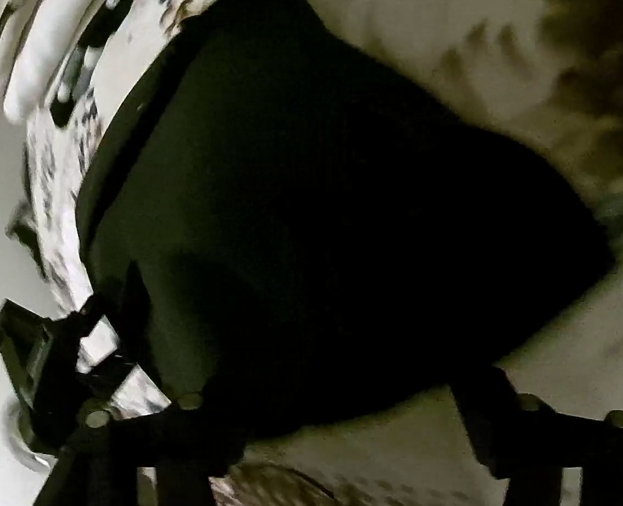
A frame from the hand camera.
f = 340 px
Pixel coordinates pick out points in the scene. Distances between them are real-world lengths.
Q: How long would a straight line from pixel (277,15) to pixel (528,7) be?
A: 12.2 centimeters
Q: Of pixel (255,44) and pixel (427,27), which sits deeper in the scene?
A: pixel (255,44)
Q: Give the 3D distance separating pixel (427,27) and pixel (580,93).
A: 6.8 centimeters
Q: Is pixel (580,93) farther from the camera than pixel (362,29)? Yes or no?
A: no
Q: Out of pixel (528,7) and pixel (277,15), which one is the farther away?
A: pixel (277,15)
